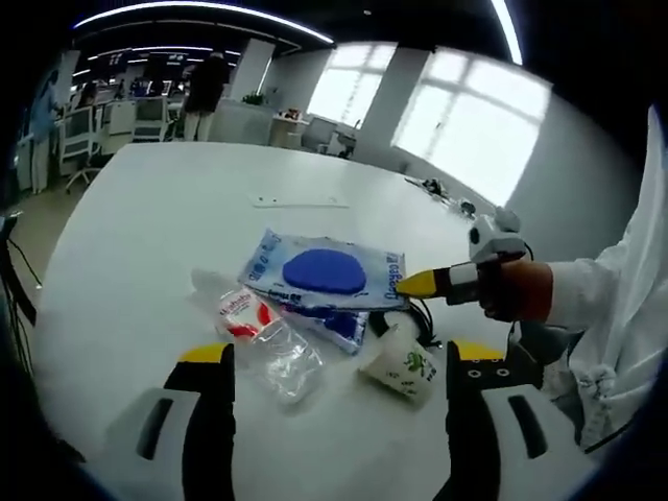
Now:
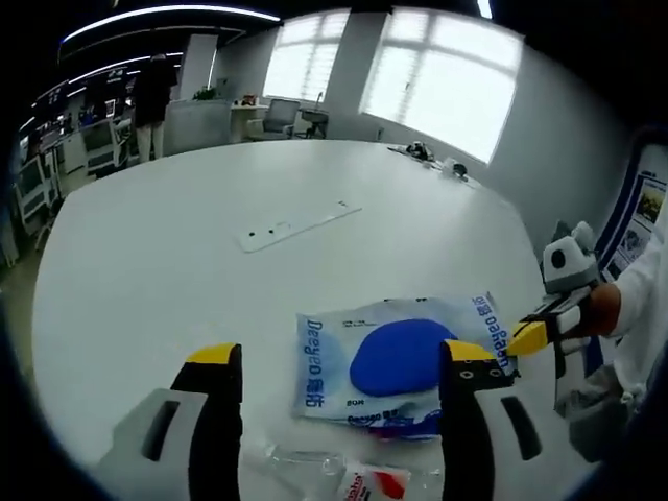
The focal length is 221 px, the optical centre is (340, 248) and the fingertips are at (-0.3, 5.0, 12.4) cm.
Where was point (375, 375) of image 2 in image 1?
[297, 273]
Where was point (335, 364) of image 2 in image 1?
[278, 261]
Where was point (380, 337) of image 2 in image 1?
[311, 254]
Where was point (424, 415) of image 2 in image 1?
[315, 304]
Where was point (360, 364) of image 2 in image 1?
[291, 265]
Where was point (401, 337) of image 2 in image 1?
[325, 258]
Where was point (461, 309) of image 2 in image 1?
[375, 255]
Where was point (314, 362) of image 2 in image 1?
[265, 255]
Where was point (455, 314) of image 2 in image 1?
[369, 257]
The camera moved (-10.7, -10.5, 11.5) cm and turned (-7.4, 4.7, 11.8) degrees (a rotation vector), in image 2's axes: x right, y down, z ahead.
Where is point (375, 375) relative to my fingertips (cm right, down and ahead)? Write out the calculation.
Same point in image 1: (297, 273)
Lens distortion: too large to triangulate
Depth by eye ≈ 17.1 cm
Right of the camera ≈ 3.1 cm
Down from the camera ≈ 11.3 cm
Offset = (right, down, depth) - fingertips = (3.1, 11.3, 17.1) - (-0.3, 5.0, 12.4) = (3.4, 6.3, 4.7) cm
Is that point where the fingertips would close? no
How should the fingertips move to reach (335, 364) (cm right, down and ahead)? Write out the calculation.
Same point in image 1: (278, 261)
Lens distortion: too large to triangulate
Depth by eye ≈ 18.1 cm
Right of the camera ≈ -0.4 cm
Down from the camera ≈ 10.6 cm
Offset = (right, down, depth) - fingertips = (-0.4, 10.6, 18.1) - (-0.3, 5.0, 12.4) = (-0.1, 5.6, 5.7) cm
Is that point where the fingertips would close? no
